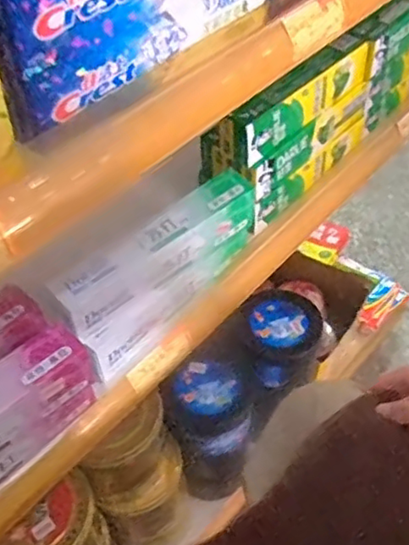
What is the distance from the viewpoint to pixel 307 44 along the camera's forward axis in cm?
55.3

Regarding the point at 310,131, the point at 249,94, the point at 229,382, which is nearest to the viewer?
the point at 249,94

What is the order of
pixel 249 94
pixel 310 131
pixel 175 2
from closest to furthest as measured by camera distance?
1. pixel 175 2
2. pixel 249 94
3. pixel 310 131

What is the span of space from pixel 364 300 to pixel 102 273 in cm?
73.7

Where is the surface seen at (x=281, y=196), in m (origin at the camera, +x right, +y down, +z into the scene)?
(0.094, -0.090, 0.740)

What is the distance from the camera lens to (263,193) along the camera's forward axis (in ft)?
2.30

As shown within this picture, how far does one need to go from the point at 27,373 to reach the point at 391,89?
2.101 feet

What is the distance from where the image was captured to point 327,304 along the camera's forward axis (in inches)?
46.56

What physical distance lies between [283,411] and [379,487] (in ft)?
0.47

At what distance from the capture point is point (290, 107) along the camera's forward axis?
0.68m

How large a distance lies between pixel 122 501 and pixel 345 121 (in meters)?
0.57

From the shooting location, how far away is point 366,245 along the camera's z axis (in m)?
1.59

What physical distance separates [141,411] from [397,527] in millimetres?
342

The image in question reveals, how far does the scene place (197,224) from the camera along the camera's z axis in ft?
1.95

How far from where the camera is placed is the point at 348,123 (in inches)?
31.05

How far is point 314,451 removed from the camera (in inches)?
21.13

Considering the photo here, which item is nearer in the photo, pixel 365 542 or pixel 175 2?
pixel 175 2

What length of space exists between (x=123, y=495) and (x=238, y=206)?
1.373 ft

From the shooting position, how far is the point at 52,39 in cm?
36.6

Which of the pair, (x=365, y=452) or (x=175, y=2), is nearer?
(x=175, y=2)

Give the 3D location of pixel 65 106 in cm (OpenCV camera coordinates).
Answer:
(-8.8, -10.4, 40.3)

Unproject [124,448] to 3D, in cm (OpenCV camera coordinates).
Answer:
(-9.5, 21.2, 70.9)
